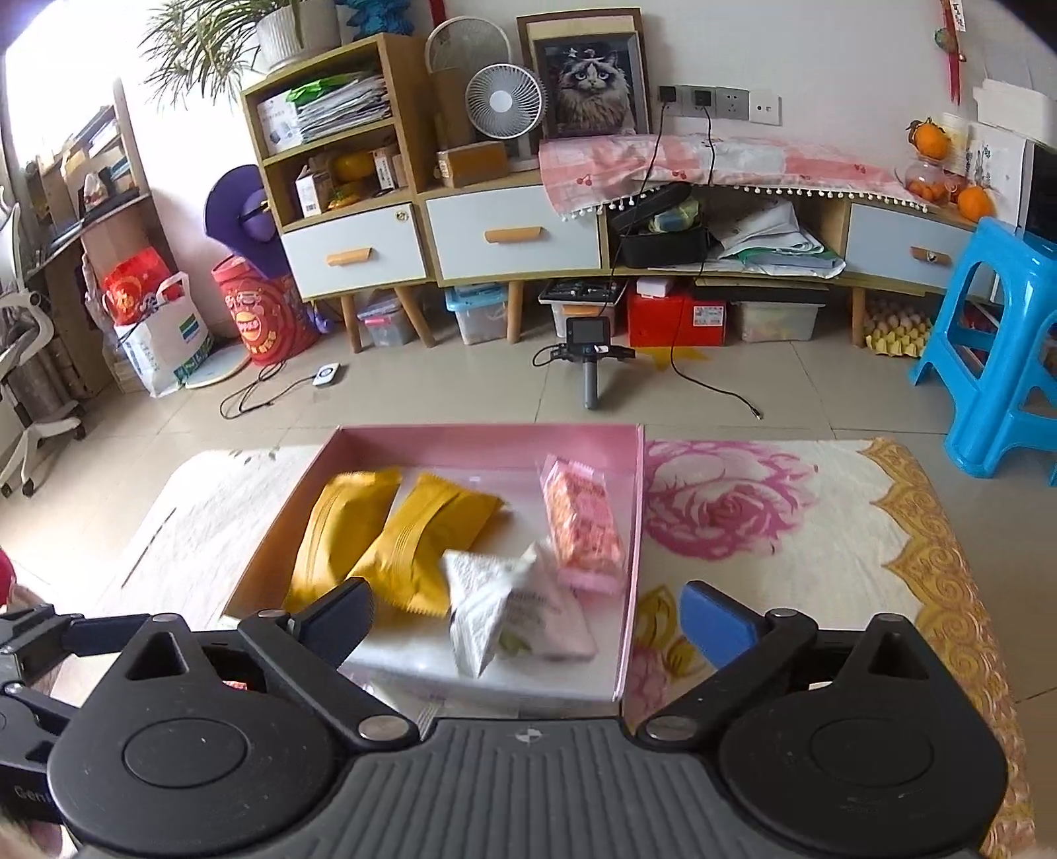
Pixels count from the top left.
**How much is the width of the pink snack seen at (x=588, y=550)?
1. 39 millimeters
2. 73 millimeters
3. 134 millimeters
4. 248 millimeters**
1

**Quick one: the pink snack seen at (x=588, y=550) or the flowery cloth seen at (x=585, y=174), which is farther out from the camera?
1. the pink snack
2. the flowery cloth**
2

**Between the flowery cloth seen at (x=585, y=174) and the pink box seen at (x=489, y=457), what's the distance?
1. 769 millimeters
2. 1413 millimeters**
1

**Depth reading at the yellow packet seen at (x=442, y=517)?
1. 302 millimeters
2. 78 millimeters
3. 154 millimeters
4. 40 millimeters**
1

